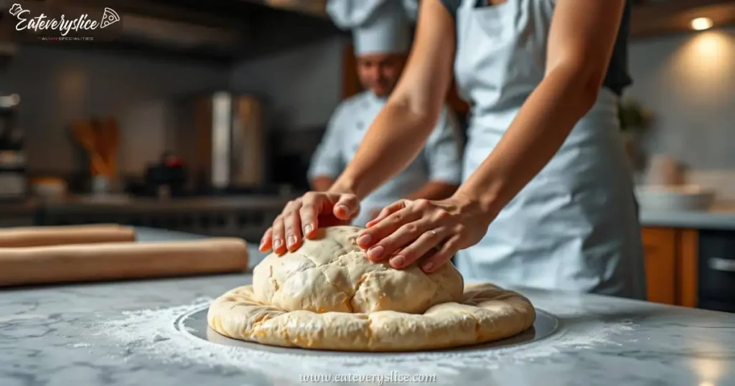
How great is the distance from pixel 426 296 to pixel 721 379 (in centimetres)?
32

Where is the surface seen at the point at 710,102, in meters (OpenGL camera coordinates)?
(1.41, 0.37, -2.84)

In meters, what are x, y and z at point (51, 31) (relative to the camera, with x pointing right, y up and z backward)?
(-1.31, 0.67, -2.86)

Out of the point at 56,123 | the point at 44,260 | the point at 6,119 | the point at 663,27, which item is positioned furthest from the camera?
the point at 56,123

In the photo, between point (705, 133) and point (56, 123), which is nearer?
point (705, 133)

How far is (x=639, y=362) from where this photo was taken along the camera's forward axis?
2.02 feet

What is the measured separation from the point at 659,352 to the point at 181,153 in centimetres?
415

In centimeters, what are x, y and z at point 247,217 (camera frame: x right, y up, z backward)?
(-63, -13, -364)

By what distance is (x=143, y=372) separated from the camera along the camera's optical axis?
586 millimetres

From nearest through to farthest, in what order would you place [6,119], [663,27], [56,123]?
[663,27] → [6,119] → [56,123]

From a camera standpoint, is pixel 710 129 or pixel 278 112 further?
pixel 278 112

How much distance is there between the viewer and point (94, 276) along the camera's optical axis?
3.66ft

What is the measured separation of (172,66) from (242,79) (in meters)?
0.54

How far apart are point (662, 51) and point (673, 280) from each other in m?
1.13

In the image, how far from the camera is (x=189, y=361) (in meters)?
0.62

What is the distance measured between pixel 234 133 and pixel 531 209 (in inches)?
130

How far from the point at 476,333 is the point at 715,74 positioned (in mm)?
2579

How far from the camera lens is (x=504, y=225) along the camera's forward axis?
1292 mm

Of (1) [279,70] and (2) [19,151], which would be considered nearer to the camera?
(2) [19,151]

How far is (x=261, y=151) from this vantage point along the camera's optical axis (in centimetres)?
444

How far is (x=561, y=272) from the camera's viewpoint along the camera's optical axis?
47.7 inches

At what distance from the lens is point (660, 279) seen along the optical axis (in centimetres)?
237

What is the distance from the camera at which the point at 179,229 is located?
3.42 m
